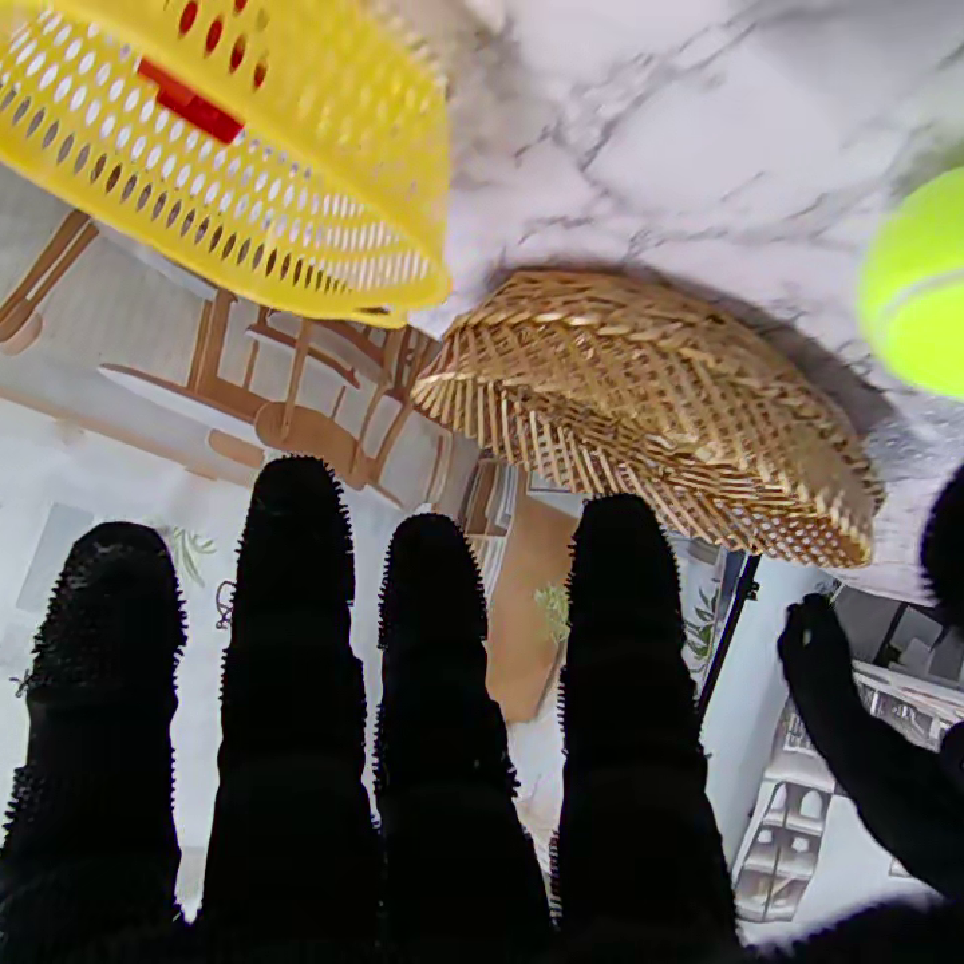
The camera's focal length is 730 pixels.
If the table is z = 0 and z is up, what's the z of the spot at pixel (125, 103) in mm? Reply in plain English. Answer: Relative to the table, the height of the spot at pixel (125, 103) is 29 mm.
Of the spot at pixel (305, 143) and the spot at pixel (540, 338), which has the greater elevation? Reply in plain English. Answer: Of the spot at pixel (305, 143) and the spot at pixel (540, 338), the spot at pixel (305, 143) is higher.
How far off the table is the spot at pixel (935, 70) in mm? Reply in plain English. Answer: Relative to the table, the height of the spot at pixel (935, 70) is 0 mm.
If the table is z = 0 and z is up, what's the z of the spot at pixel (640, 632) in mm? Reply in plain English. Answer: Measured up from the table, the spot at pixel (640, 632) is at 160 mm.
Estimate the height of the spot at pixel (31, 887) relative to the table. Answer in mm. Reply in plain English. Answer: The spot at pixel (31, 887) is 213 mm above the table.
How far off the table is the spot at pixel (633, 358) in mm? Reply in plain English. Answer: Relative to the table, the height of the spot at pixel (633, 358) is 45 mm.
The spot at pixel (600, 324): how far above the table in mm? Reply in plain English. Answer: Relative to the table, the height of the spot at pixel (600, 324) is 35 mm.
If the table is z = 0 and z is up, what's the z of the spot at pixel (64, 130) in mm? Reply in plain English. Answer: Measured up from the table, the spot at pixel (64, 130) is at 50 mm.
